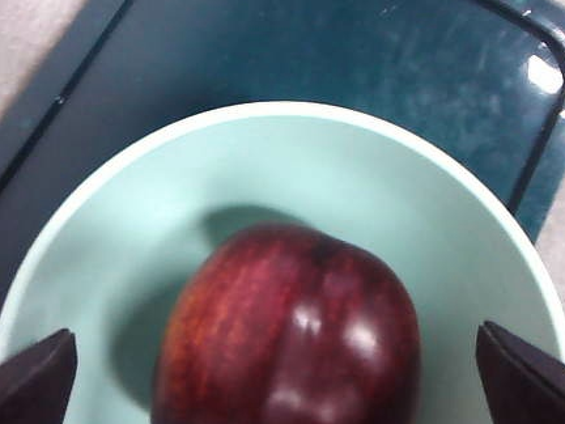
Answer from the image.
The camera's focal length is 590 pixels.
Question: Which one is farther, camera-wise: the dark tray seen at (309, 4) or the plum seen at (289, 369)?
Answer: The dark tray sits farther back.

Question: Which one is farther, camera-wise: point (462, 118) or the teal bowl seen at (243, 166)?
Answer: Point (462, 118) sits farther back.

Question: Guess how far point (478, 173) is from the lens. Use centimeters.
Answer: The camera is 19.9cm from point (478, 173).

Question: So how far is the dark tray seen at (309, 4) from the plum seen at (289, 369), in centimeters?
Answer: ~13.0cm

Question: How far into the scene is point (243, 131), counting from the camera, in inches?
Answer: Approximately 5.8in.

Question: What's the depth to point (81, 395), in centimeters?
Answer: About 16.1cm.

